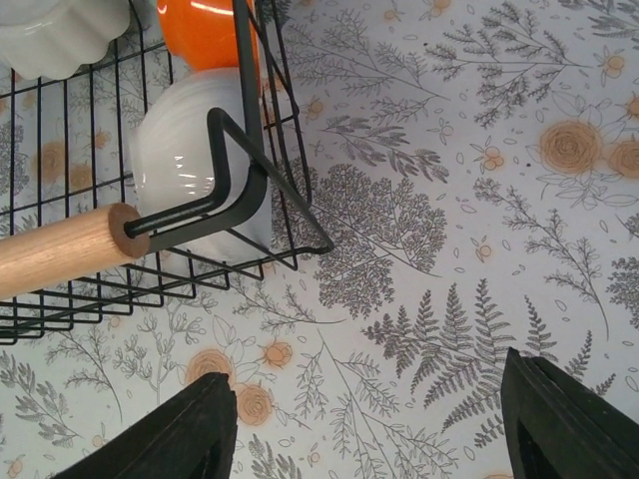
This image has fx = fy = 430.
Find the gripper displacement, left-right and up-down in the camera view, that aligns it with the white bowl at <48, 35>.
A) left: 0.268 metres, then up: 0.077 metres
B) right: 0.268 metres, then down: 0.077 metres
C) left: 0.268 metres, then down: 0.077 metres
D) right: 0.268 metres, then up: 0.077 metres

A

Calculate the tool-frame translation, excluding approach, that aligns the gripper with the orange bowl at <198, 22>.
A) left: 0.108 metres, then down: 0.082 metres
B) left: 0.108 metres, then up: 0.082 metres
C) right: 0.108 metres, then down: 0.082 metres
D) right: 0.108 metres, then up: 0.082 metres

B

